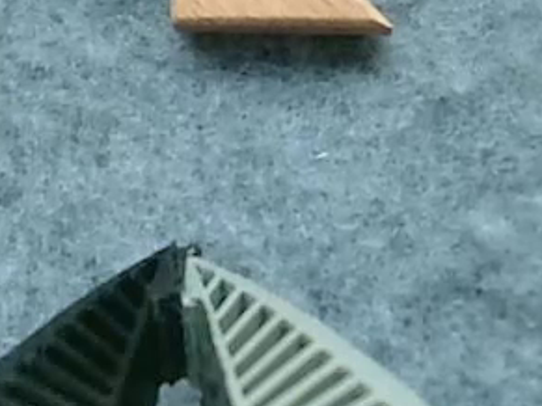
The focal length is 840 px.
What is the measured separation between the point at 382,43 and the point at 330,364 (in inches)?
2.26

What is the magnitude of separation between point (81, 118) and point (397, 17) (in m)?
0.055

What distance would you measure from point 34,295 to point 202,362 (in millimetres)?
40

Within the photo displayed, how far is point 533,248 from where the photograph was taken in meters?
0.132

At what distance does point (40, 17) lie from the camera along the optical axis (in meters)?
0.140

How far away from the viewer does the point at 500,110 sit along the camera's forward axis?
13.3cm

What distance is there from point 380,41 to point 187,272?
48 mm

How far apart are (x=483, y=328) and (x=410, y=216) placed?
2.0cm

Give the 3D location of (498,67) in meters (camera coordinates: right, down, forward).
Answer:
(0.036, -0.021, 0.133)

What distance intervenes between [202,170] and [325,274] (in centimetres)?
2.6

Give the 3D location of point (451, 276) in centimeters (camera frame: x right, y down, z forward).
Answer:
(2.8, 1.1, 13.3)

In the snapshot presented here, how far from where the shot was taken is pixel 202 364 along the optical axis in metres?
0.113

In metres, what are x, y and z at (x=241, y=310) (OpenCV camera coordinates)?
(-0.004, 0.014, 0.115)

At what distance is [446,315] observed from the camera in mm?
132

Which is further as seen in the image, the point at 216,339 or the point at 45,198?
the point at 45,198

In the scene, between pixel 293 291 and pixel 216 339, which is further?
pixel 293 291

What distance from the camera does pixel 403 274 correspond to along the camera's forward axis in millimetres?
133

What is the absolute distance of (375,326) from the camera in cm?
13.3

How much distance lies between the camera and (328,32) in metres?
0.130

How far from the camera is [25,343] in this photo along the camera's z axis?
0.108 meters
